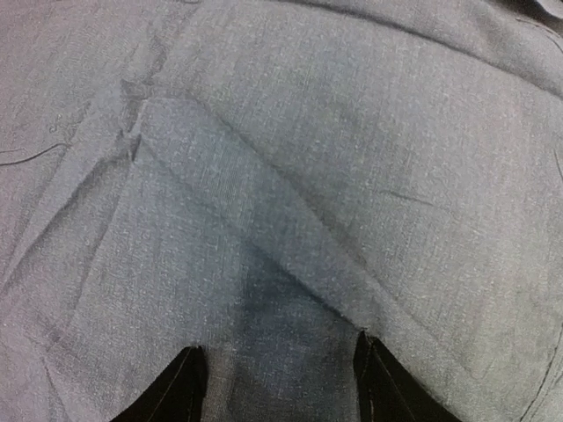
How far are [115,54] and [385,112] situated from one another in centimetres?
13.1

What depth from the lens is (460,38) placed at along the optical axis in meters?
0.12

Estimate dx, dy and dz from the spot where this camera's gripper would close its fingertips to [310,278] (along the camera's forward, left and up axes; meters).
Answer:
(0.004, -0.011, 0.029)

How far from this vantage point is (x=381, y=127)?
0.361 ft

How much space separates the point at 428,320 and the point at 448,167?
5.9 centimetres

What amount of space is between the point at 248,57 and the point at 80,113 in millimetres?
84

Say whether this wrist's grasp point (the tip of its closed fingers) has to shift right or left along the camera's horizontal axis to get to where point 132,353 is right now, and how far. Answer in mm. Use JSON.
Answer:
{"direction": "left", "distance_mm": 53}

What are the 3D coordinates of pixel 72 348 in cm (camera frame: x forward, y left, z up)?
(9.5, 8.2, -5.7)

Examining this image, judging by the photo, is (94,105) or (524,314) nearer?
(524,314)

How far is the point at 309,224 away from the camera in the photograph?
0.10 m

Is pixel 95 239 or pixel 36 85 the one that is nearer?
pixel 95 239

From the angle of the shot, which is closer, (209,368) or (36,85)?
(209,368)

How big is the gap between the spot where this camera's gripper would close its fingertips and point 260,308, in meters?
0.02

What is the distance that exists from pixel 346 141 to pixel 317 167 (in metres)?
0.02

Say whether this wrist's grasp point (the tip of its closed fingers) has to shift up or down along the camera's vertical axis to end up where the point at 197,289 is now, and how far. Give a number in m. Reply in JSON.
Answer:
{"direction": "up", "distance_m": 0.025}

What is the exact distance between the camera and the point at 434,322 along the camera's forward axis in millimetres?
96

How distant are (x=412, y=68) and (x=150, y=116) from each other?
0.377 feet

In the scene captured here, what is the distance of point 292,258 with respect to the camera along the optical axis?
0.327ft

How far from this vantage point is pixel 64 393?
0.09 metres

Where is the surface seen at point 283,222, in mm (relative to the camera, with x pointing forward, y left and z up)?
(104, -3, -5)

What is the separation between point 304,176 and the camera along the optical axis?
109mm

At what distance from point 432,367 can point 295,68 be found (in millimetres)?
128

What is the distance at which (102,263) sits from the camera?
101 mm

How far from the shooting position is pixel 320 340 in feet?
0.31

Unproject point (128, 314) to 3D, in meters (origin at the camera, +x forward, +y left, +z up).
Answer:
(0.097, 0.053, -0.038)
